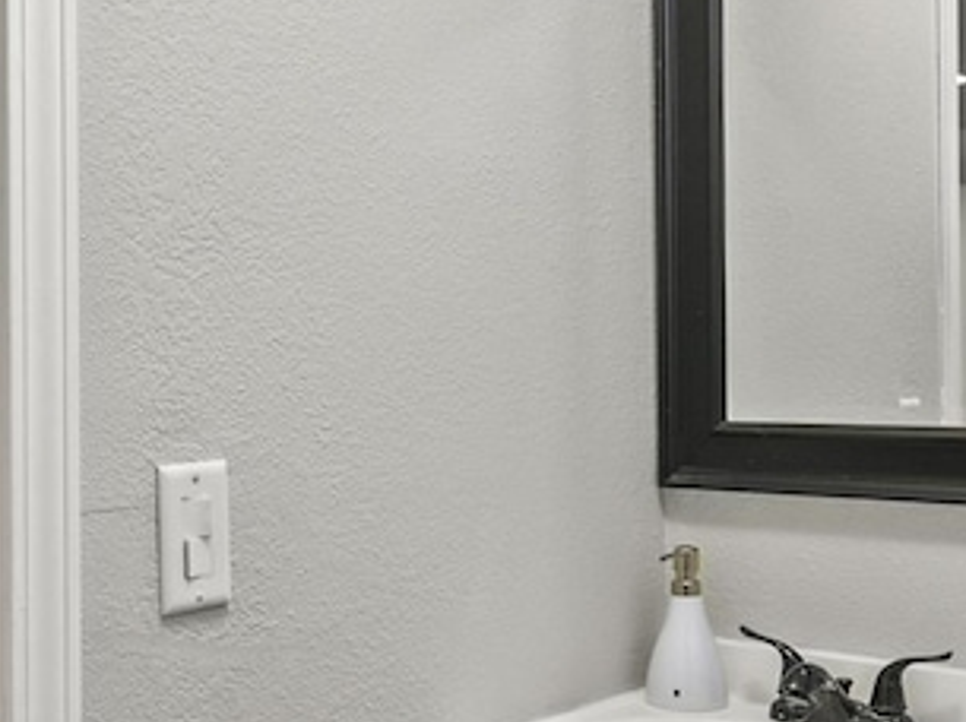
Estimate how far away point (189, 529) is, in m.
1.378
